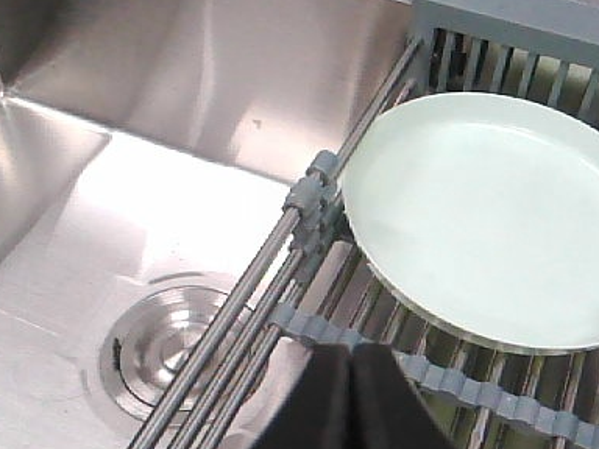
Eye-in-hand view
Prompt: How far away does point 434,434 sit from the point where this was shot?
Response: 8.9 cm.

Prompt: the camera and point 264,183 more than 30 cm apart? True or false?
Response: True.

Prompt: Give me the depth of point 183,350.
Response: 52.0 cm.

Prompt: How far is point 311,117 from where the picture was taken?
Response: 55.7 cm.

